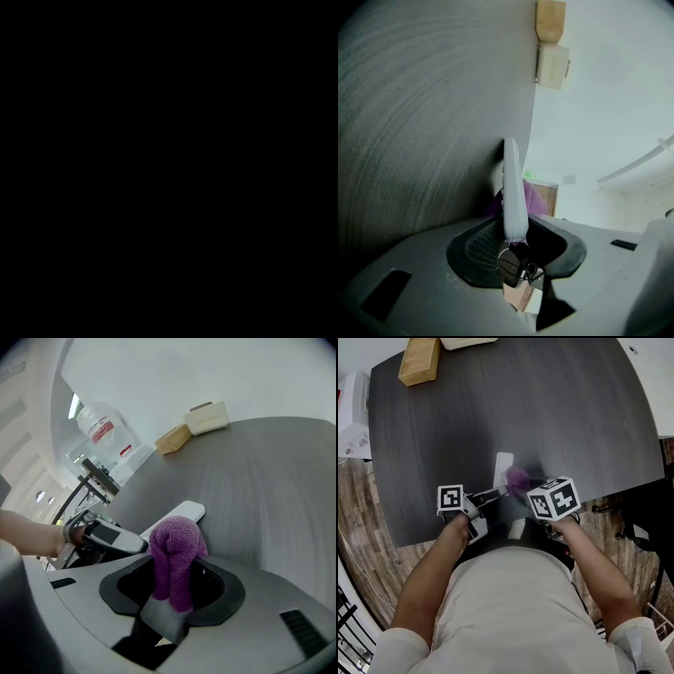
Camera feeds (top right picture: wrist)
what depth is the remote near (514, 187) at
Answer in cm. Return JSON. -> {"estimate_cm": 10.0}
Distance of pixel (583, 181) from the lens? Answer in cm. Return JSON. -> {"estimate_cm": 143.3}
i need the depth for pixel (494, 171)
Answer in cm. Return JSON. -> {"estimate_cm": 15.7}
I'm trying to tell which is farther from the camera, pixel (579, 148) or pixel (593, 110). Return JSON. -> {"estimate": "pixel (579, 148)"}
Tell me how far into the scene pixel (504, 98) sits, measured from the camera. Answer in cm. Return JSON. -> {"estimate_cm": 11.8}
